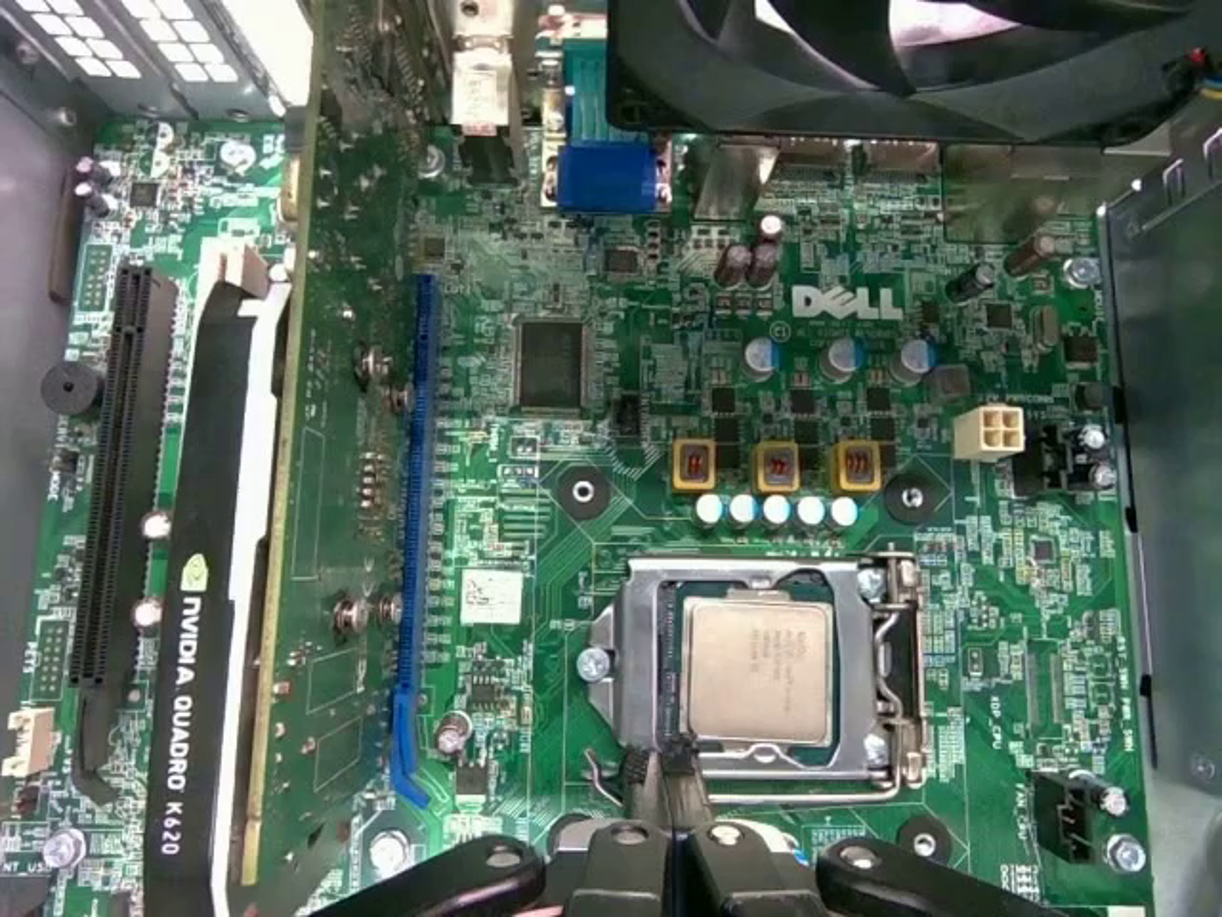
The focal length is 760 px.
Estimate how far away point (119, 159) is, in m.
0.179
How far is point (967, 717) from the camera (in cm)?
16.6
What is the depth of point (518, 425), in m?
0.173
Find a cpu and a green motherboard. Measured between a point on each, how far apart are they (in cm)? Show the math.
Cpu: pixel (758, 667), depth ≈ 16.0 cm
Green motherboard: pixel (631, 459), depth ≈ 17.2 cm
Offset across the image ≈ 5.2 cm
Depth offset = 17.2 − 16.0 = 1.2 cm
Straight-line distance = √(offset across the image² + depth offset²) = √(5.2² + 1.2²) = 5.3 cm
